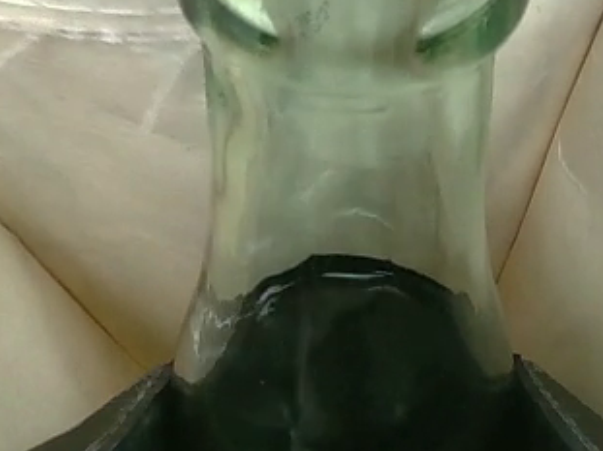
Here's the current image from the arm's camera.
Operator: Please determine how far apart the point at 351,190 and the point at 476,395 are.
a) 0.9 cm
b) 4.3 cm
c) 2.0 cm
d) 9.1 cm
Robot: b)
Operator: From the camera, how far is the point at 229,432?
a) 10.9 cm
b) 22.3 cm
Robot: a)
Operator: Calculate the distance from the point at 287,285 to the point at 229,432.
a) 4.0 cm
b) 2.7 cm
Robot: b)
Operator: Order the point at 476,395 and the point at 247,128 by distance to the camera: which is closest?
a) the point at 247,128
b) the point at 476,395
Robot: a)
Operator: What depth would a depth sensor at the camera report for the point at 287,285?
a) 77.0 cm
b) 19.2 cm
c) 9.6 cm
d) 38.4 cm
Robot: c)
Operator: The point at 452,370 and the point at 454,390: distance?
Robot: 0.3 cm.
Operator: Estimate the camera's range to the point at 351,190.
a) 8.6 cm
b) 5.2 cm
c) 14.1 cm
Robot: a)
